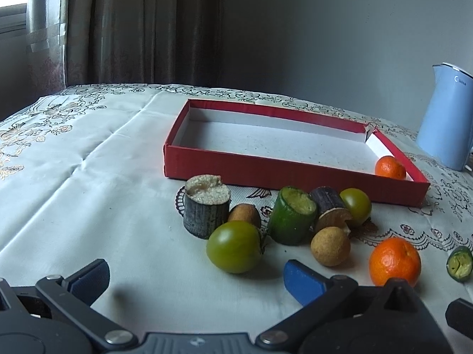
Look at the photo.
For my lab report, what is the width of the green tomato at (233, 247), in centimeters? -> 3.3 centimeters
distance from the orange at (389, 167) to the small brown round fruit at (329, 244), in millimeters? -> 175 millimeters
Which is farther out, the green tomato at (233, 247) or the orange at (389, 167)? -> the orange
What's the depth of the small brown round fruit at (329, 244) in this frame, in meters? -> 0.163 meters
